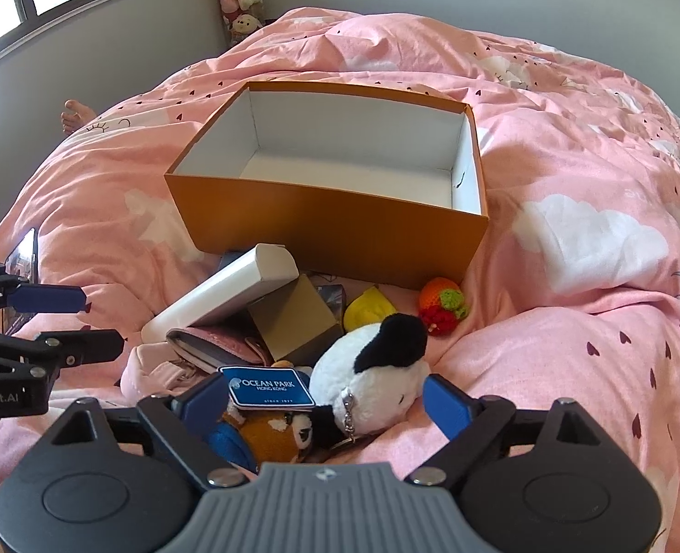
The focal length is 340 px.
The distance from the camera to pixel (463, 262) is 30.4 cm.
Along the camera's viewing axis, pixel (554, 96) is 65.2 cm out.
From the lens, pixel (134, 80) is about 128.7 cm away.
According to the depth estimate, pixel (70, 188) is 32.3 cm from the camera.
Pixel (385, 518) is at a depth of 4.2 cm.
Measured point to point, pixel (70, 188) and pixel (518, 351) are 49.9 cm apart.
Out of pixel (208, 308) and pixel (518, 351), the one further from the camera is pixel (208, 308).
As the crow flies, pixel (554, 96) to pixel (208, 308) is 89.2 cm.
